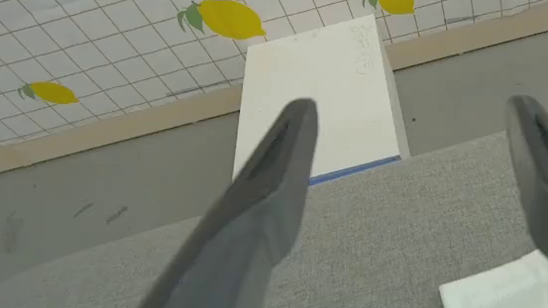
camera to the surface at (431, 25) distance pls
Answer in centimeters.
78.8 centimeters
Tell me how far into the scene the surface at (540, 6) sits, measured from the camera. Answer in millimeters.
743 millimeters
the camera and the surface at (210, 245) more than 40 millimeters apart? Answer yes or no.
yes
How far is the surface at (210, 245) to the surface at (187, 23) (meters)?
0.769 meters
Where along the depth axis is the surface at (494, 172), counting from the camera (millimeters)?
298 millimeters
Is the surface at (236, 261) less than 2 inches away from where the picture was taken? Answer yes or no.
no
